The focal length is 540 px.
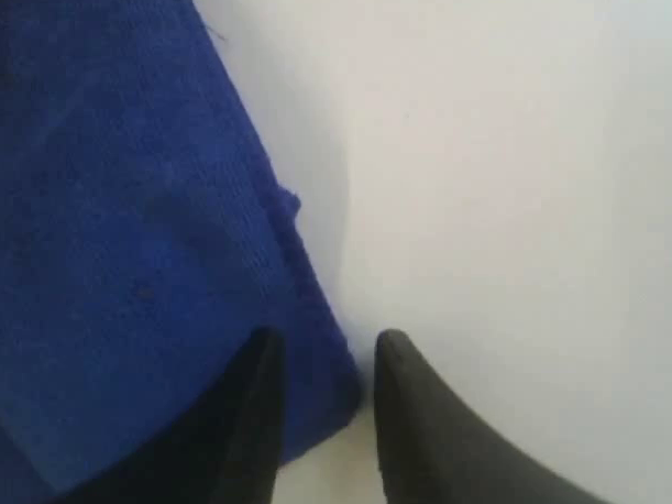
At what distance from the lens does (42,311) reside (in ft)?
0.374

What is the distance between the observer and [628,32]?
0.121 meters

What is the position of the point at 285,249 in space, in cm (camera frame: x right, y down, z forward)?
(-1.1, -0.1, 11.5)

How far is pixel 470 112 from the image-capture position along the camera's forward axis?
126 mm

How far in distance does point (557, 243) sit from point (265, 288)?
65 mm

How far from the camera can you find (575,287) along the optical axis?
12.0cm

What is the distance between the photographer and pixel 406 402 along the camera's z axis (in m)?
0.088

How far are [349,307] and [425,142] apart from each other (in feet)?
0.140

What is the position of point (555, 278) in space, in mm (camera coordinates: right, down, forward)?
(48, 6, 121)

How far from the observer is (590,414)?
0.119 meters

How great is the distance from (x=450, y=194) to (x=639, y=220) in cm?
4.0

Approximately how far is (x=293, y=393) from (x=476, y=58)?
87 mm

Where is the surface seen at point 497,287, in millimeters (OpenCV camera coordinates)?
(36, 8, 123)

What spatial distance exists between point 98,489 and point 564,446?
95mm

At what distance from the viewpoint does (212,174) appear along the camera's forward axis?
0.370 ft

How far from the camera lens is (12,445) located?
0.392ft

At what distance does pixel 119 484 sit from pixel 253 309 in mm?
54

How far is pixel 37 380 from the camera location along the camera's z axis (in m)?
0.115
